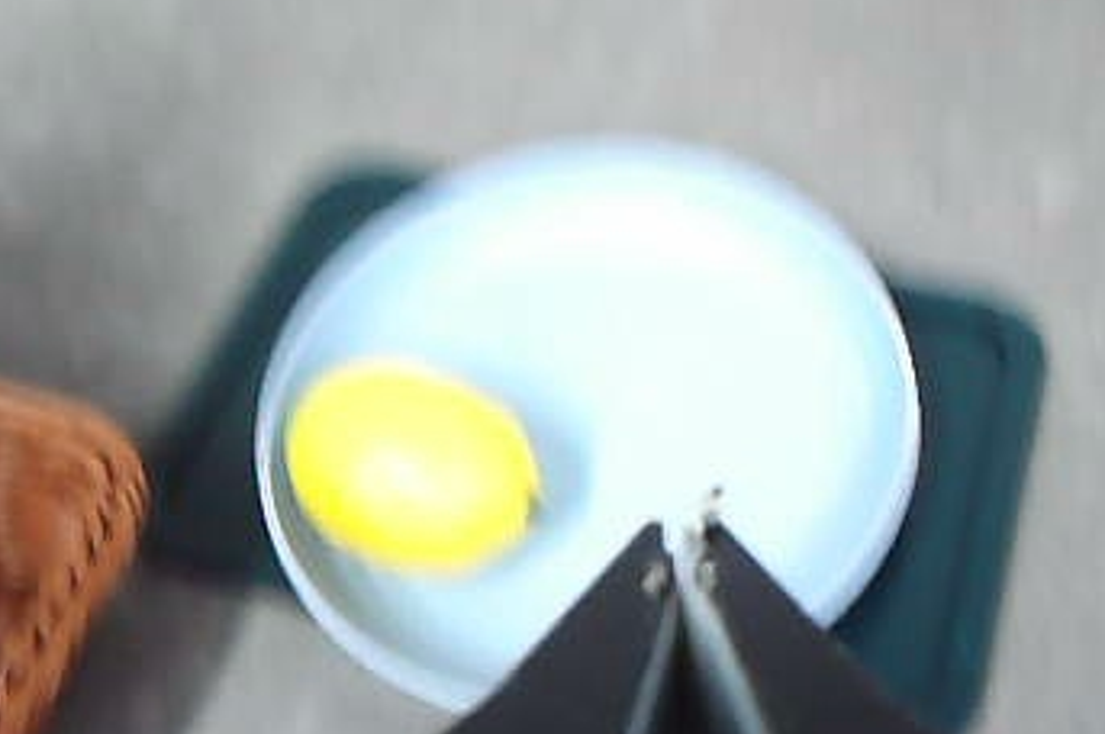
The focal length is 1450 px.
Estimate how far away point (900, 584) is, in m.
0.425
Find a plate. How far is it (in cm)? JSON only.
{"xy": [658, 317], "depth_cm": 47.6}
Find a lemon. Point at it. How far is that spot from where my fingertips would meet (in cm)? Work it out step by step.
Where the fingertips would meet: at (681, 559), depth: about 13.4 cm
Lemon: at (410, 465), depth: about 39.4 cm
Ahead = object depth - fingertip depth = 39.4 - 13.4 = 26.0 cm
Right of the fingertips: about -7.4 cm
Down from the fingertips: about 2.5 cm
Distance = sqrt(ahead^2 + right^2 + down^2) = sqrt(26.0^2 + (-7.4)^2 + 2.5^2) = 27.1 cm
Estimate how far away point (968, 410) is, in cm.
45.8
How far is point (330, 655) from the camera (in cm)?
42.6
